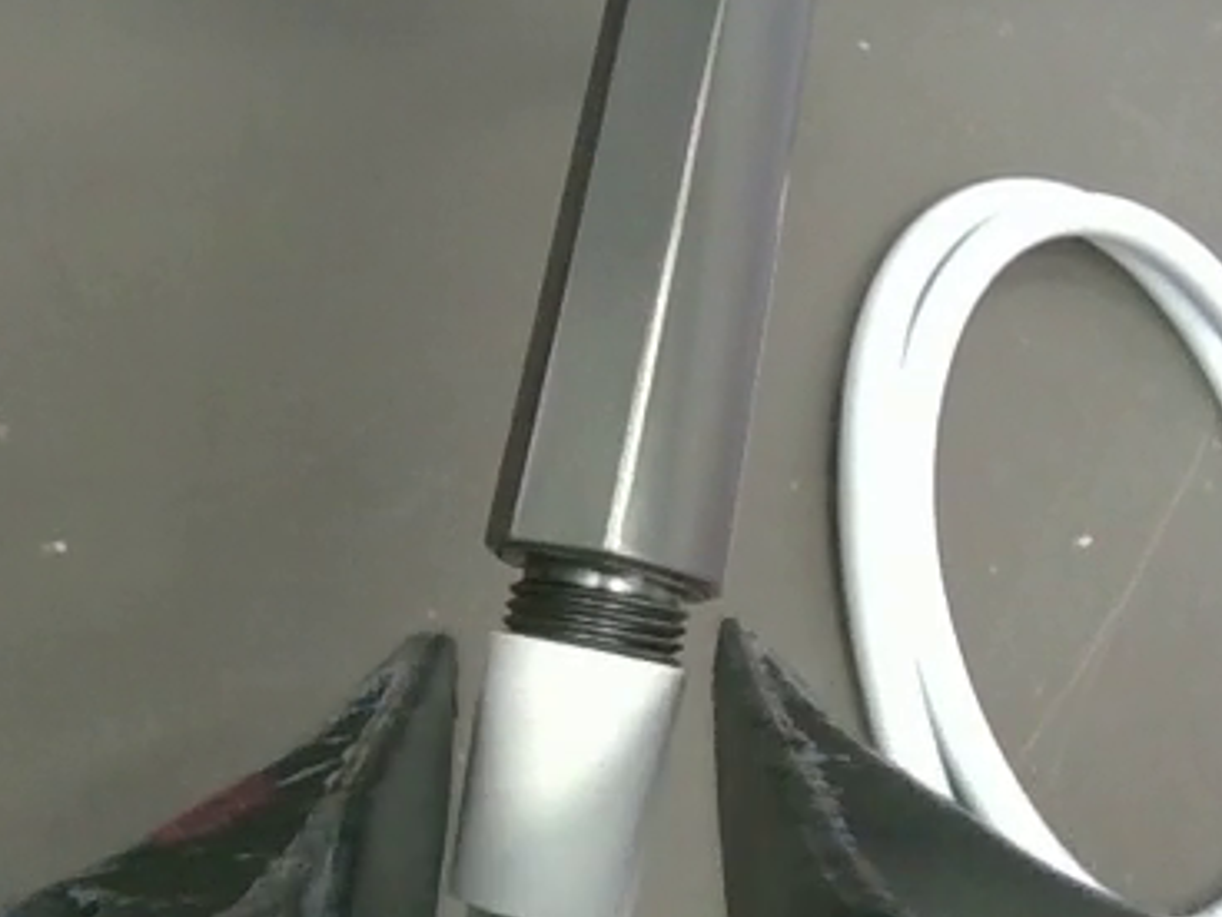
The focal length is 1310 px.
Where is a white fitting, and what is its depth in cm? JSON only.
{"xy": [569, 739], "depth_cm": 13.5}
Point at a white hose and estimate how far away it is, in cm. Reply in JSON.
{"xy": [931, 725], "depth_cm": 32.4}
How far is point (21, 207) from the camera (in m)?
0.226
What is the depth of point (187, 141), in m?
0.248
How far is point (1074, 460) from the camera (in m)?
0.415
